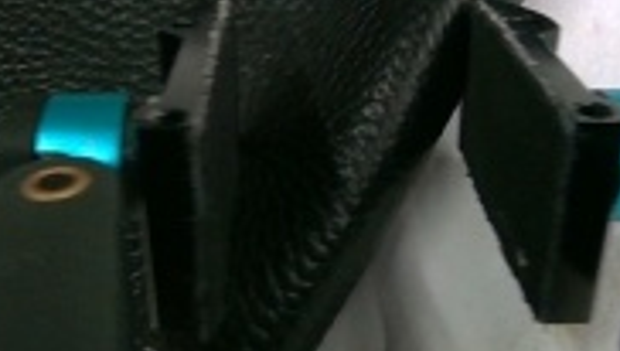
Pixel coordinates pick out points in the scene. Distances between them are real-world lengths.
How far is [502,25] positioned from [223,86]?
1.34 inches

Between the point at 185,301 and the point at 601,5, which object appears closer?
the point at 185,301

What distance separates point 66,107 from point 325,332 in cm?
4.4

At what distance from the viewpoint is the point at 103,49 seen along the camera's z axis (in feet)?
0.370

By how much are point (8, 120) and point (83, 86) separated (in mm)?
30

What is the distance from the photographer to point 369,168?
0.326ft

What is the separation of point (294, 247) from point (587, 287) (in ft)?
0.118

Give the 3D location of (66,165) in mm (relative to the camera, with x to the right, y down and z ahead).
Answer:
(-24, -1, 72)

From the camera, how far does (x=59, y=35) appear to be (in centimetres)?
11.8

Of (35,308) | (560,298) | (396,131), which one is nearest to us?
(35,308)

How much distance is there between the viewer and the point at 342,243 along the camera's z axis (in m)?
0.097

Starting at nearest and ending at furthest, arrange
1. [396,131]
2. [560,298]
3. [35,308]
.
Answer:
1. [35,308]
2. [560,298]
3. [396,131]

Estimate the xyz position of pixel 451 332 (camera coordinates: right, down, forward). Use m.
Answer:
(0.019, 0.021, 0.102)

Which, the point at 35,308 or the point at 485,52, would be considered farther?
the point at 485,52

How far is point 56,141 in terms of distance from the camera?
0.076m

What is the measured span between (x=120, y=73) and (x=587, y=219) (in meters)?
0.067

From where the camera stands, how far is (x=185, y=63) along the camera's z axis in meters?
0.081

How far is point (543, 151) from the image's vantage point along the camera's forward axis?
0.075m

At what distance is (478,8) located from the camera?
0.327ft

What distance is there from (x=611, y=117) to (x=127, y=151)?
4.8cm

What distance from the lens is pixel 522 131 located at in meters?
0.080

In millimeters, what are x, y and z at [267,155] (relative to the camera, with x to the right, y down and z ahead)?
(-6, -3, 96)

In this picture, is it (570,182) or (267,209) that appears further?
(267,209)
